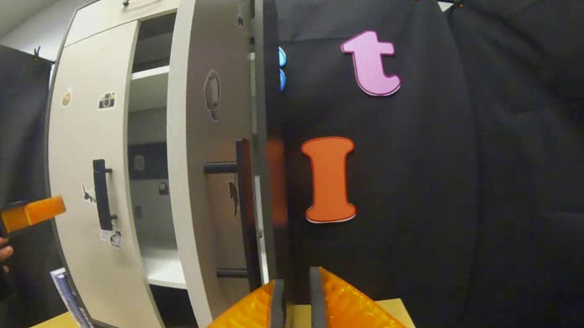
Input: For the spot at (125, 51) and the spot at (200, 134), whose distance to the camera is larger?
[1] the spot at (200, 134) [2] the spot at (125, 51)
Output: [2]
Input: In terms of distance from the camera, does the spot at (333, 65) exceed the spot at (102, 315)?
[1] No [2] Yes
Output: [2]
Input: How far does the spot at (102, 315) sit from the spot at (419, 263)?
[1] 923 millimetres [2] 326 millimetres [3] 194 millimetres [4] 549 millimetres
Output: [1]
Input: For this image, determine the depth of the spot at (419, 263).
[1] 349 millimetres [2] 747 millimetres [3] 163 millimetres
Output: [2]
